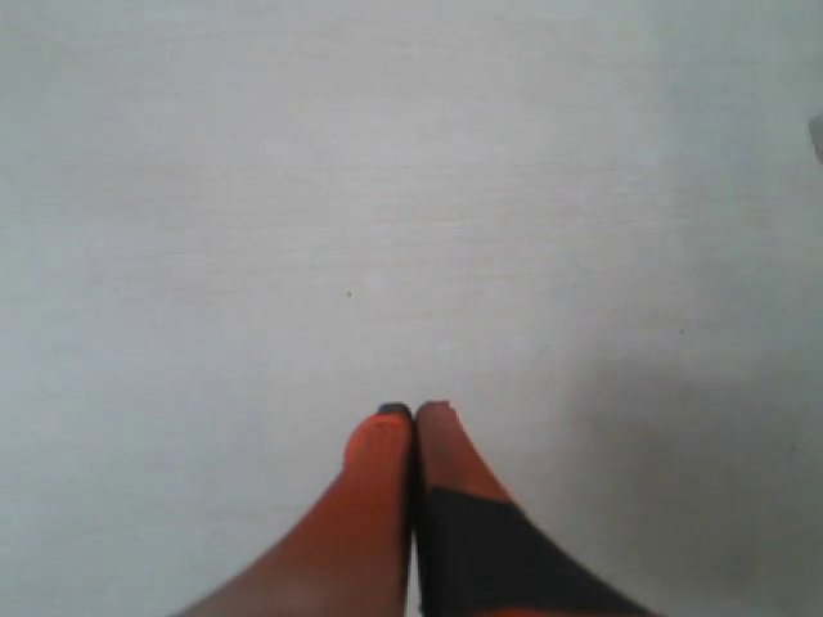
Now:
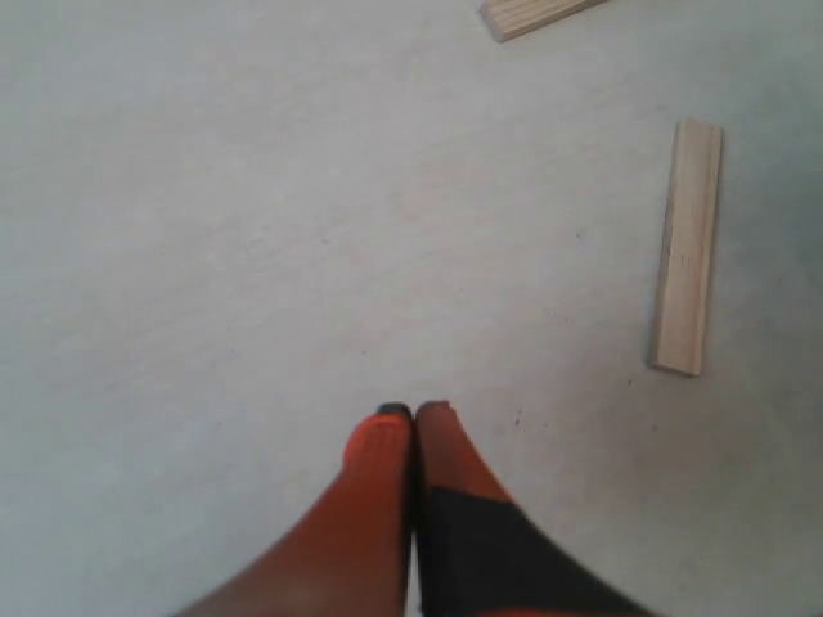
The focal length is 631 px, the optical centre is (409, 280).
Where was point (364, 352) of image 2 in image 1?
[686, 333]
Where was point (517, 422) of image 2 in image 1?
[800, 449]
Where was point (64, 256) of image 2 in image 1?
[462, 147]
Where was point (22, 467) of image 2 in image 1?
[385, 320]
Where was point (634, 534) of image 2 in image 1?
out of view
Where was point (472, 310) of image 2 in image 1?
[793, 332]
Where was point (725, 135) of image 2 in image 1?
out of view
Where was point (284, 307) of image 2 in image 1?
[629, 265]
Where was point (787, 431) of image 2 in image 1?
out of view
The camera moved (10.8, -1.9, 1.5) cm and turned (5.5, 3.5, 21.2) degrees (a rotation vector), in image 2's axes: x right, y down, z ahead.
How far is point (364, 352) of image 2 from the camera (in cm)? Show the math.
In image 1: (686, 333)
Lens distortion: small
Corrected for the turn = (686, 333) rotated by (-5.5, -3.5, -21.2) degrees = (654, 296)
Parallax in x = 654 − 364 = 290 px
Pixels from centre = 654 − 409 = 245 px
Depth = (focal length × move right − pixels from centre × move ahead) ÷ parallax = (631 × 10.8 − 245 × 1.5) ÷ 290 = (6814.8 − 367.5) ÷ 290 = 6447.3 ÷ 290 = 22.2 cm
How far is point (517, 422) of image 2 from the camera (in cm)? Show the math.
In image 1: (800, 449)
Lens distortion: small
Corrected for the turn = (800, 449) rotated by (-5.5, -3.5, -21.2) degrees = (800, 361)
Parallax in x = 800 − 517 = 283 px
Pixels from centre = 800 − 409 = 391 px
Depth = (focal length × move right − pixels from centre × move ahead) ÷ parallax = (631 × 10.8 − 391 × 1.5) ÷ 283 = (6814.8 − 586.5) ÷ 283 = 6228.3 ÷ 283 = 22.0 cm
